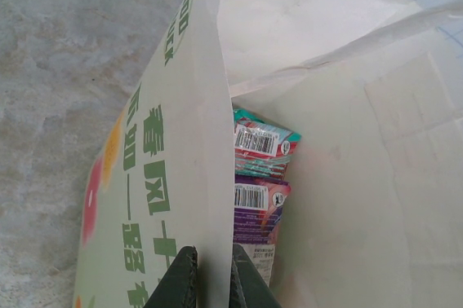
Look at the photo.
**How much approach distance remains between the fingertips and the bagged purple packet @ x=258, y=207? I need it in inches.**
4.6in

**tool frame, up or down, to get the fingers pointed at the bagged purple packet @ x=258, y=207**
down

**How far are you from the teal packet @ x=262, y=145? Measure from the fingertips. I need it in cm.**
16.4cm

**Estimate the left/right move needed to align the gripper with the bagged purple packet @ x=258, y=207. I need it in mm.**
right: 34mm

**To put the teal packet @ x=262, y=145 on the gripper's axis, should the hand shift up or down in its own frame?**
down

